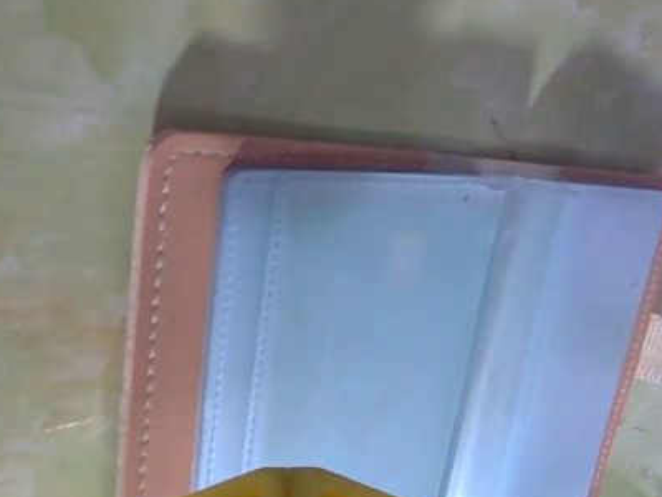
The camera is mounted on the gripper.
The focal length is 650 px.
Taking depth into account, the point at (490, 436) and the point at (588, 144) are 0.076 metres apart.
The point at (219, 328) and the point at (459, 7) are 0.078 metres apart.
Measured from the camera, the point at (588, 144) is 0.168 metres away.
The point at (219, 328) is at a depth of 0.105 metres.
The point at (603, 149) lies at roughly 0.173 metres from the camera.
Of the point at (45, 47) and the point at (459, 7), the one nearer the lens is the point at (45, 47).
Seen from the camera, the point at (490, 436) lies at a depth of 0.156 metres.
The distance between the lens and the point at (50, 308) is 0.095 metres.
